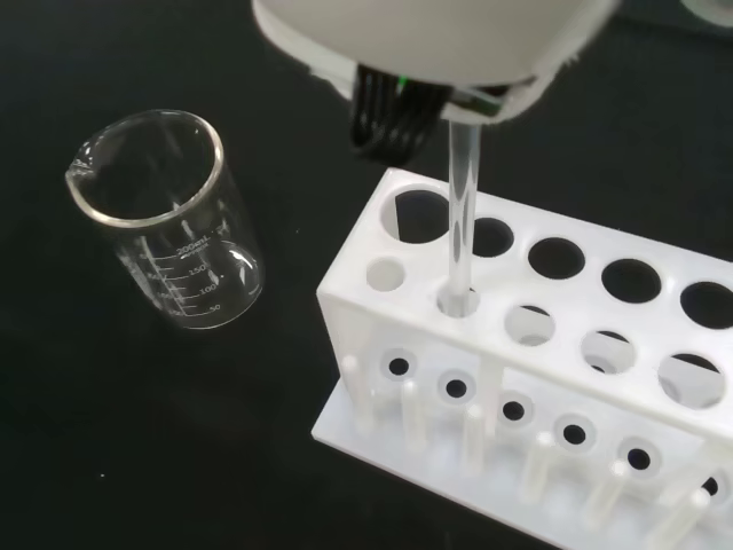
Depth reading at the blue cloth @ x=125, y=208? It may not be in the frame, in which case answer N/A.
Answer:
N/A
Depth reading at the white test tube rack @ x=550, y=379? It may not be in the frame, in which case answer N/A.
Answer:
10.0 inches.
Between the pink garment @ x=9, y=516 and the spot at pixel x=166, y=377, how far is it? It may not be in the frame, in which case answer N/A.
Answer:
N/A
